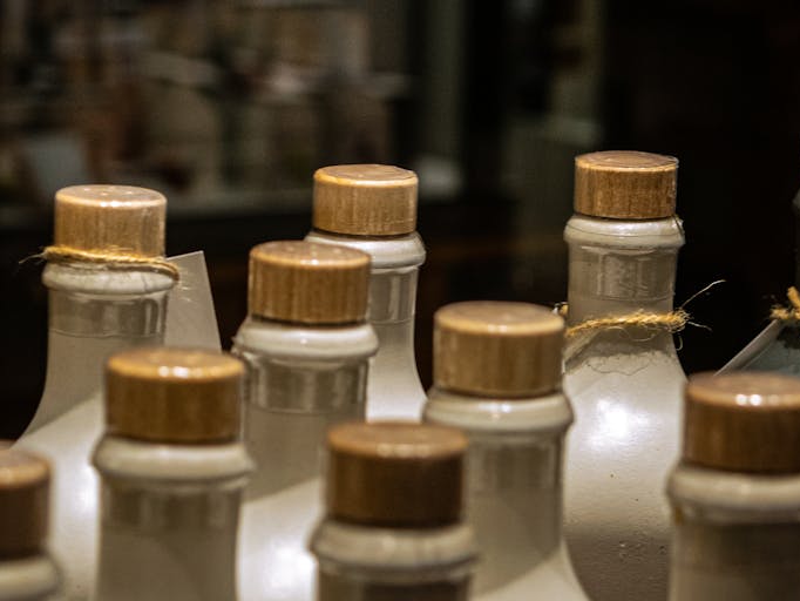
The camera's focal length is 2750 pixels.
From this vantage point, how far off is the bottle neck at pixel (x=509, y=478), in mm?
680mm.

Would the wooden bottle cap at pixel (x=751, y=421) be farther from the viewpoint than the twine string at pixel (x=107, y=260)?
No.

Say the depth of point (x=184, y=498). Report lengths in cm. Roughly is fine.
66cm.

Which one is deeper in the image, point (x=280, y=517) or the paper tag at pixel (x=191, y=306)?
The paper tag at pixel (x=191, y=306).

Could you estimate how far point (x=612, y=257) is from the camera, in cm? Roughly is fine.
82cm.

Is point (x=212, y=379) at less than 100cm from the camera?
Yes.

